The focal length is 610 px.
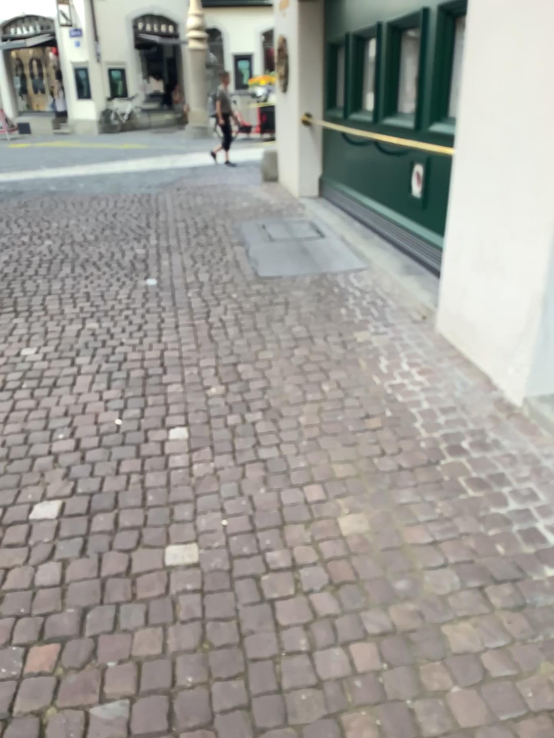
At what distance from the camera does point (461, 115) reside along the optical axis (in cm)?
317

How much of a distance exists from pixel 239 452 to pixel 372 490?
61cm

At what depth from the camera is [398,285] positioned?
439 cm

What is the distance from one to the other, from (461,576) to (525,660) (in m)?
0.32

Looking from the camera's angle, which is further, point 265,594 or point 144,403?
point 144,403

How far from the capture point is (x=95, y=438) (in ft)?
9.15

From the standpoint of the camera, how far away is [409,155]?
4.76 metres

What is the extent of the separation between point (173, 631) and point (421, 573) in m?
0.80

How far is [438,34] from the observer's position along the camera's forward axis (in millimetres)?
4199

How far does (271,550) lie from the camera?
6.90 ft

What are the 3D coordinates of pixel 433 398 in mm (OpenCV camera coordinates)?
(762, 179, 2961)

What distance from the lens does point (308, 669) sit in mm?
1683

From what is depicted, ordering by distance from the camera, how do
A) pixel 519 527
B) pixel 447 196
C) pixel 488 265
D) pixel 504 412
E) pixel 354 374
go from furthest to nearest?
pixel 447 196 > pixel 354 374 > pixel 488 265 > pixel 504 412 > pixel 519 527

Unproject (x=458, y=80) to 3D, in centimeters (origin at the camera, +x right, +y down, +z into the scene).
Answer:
(96, -147, 319)

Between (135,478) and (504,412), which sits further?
(504,412)

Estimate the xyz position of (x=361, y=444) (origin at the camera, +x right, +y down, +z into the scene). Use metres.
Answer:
(0.37, 0.36, 2.65)

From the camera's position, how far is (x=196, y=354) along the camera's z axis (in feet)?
11.7

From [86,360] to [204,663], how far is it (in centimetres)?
223

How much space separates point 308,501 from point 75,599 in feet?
2.90

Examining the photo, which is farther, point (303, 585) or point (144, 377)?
point (144, 377)

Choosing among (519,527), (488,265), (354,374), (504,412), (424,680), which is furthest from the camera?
(354,374)

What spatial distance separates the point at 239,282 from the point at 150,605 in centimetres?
309

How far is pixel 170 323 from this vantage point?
403 cm
